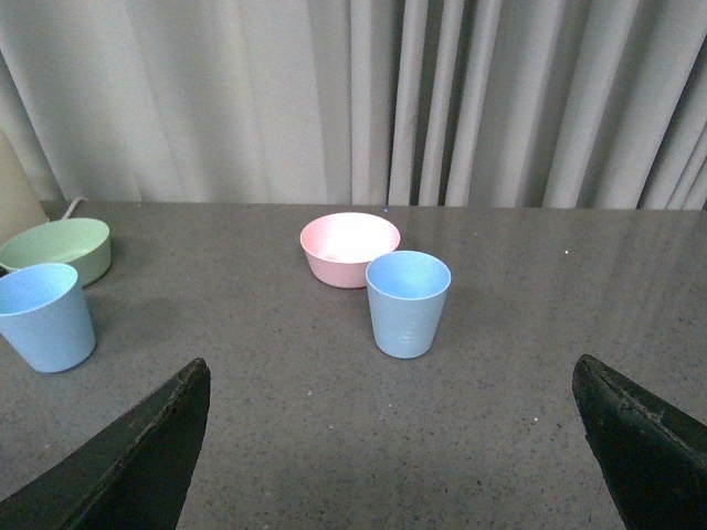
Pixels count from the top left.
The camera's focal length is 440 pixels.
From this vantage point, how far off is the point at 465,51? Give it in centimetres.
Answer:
58 cm
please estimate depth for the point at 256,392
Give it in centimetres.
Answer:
39 cm
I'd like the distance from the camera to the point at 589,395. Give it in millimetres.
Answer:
93 mm
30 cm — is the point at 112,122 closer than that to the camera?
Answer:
nope
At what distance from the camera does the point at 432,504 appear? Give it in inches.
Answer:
12 in
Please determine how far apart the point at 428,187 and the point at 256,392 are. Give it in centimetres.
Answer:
43 cm
